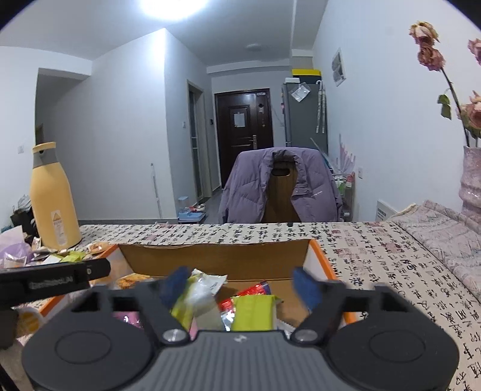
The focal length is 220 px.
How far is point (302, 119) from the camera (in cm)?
267.2
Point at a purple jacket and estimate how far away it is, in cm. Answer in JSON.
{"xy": [311, 175], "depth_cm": 104.8}
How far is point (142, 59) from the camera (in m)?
2.202
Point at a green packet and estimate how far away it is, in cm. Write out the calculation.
Location: (254, 311)
Edges: (234, 312), (276, 312)
Size in the image = 276 - 234 = 42 px
True size ≈ 3.8 cm
Depth = focal length * true size / size in the image = 220 * 3.8 / 42 = 19.9 cm
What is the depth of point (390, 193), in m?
1.120
